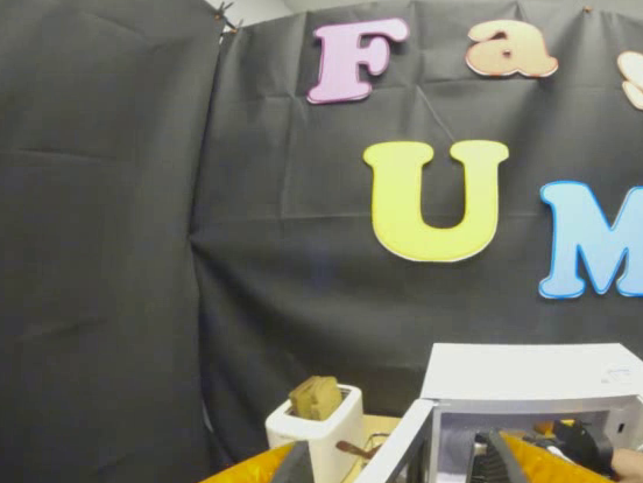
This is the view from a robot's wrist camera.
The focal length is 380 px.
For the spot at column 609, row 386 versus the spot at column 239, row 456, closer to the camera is the spot at column 609, row 386.
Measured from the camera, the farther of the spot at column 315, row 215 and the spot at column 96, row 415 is the spot at column 315, row 215.
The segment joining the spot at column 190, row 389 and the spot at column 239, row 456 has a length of 35 centimetres.
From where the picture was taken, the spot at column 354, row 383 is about 88 centimetres away.
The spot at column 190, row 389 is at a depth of 92 centimetres.
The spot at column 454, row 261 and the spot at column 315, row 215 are 37 centimetres apart.
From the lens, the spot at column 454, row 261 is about 84 centimetres away.
